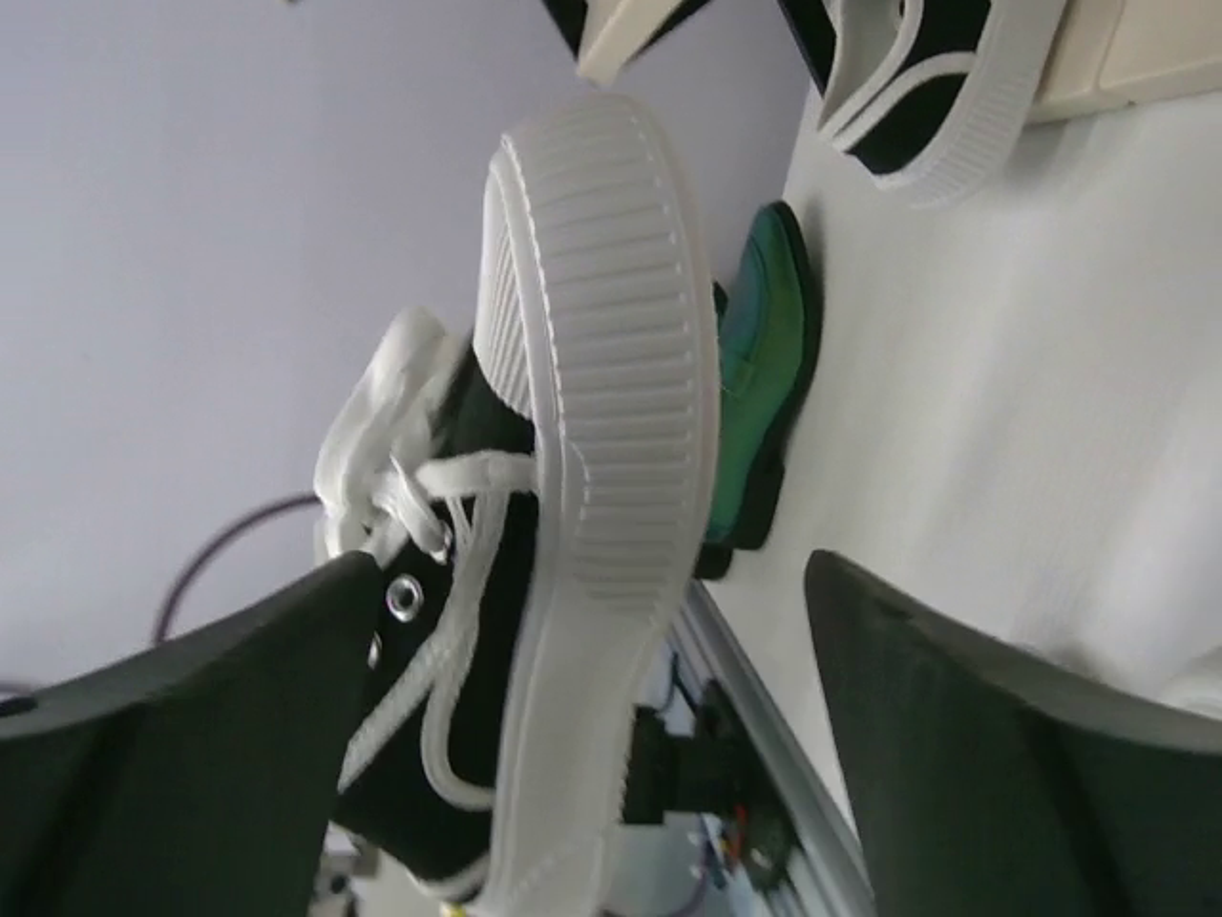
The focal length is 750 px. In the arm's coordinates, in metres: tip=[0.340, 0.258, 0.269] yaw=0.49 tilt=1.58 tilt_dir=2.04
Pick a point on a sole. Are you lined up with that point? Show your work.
Sole: at (608, 319)
Going straight down, the gripper lands at: (592, 566)
Error right in the picture ≈ 0.042 m
Error up in the picture ≈ 0.023 m
Picture right, in the arm's axes = (cos(yaw), sin(yaw)) = (cos(0.49), sin(0.49)) = (0.882, 0.471)
Picture up, in the arm's axes = (-sin(yaw), cos(yaw)) = (-0.471, 0.882)
Move = error right * picture right + error up * picture up = 0.042 * (0.882, 0.471) + 0.023 * (-0.471, 0.882) = (0.026, 0.040) m
Target = tip + move = (0.340, 0.258) + (0.026, 0.040) = (0.366, 0.298) m
Length of the move = sqrt(0.026^2 + 0.040^2) = 0.048 m
Lined up (within 0.02 m)? 0.048 >= 0.02, so no
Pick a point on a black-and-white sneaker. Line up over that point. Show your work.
Black-and-white sneaker: at (472, 495)
Going straight down, the gripper lands at: (592, 566)
Error right in the picture ≈ -0.008 m
Error up in the picture ≈ 0.018 m
Picture right, in the arm's axes = (cos(yaw), sin(yaw)) = (cos(0.49), sin(0.49)) = (0.882, 0.471)
Picture up, in the arm's axes = (-sin(yaw), cos(yaw)) = (-0.471, 0.882)
Move = error right * picture right + error up * picture up = -0.008 * (0.882, 0.471) + 0.018 * (-0.471, 0.882) = (-0.016, 0.012) m
Target = tip + move = (0.340, 0.258) + (-0.016, 0.012) = (0.324, 0.270) m
Length of the move = sqrt((-0.016)^2 + 0.012^2) = 0.02000 m
Already lined up (within 0.02 m)? 0.02000 >= 0.02, so no
